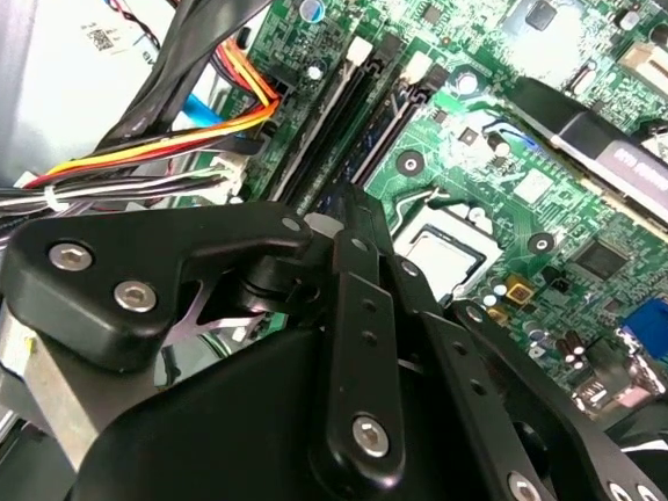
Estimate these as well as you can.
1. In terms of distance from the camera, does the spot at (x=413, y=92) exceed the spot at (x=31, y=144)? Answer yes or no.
no
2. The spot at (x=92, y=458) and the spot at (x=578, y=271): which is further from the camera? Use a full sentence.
Between the spot at (x=92, y=458) and the spot at (x=578, y=271), the greater distance from the camera belongs to the spot at (x=578, y=271).
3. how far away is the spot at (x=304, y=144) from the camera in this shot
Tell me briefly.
The scene depth at the spot at (x=304, y=144) is 18 centimetres.
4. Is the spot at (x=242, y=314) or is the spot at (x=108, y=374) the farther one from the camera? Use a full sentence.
Between the spot at (x=242, y=314) and the spot at (x=108, y=374), the more distant from the lens is the spot at (x=242, y=314).
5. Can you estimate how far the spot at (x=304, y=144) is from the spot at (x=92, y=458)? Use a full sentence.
The segment joining the spot at (x=92, y=458) and the spot at (x=304, y=144) has a length of 14 centimetres.
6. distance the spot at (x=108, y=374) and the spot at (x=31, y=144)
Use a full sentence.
As the crow flies, the spot at (x=108, y=374) to the spot at (x=31, y=144) is 20 centimetres.
